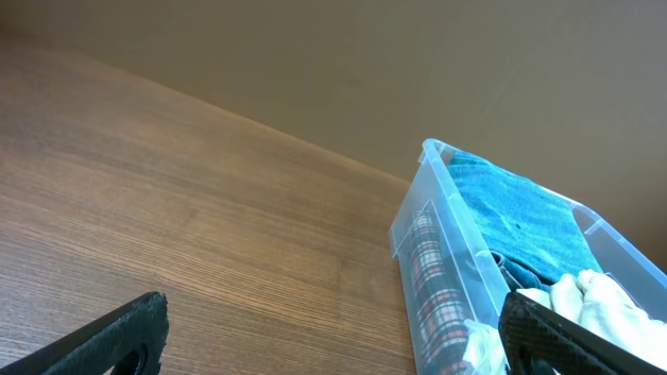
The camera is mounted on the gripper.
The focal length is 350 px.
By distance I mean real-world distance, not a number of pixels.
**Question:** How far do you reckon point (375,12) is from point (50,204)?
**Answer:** I'd say 47.0 cm.

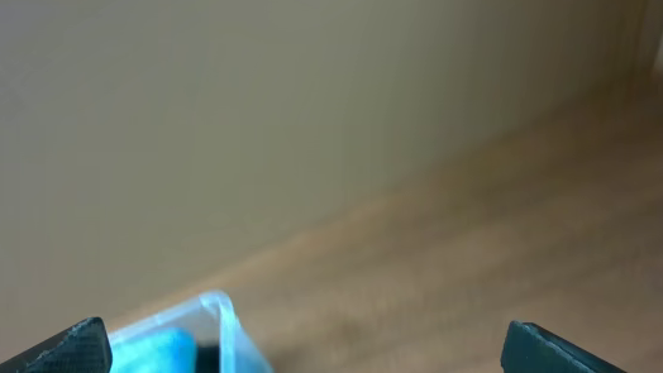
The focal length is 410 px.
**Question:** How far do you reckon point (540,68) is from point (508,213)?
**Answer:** I'd say 21.4 cm.

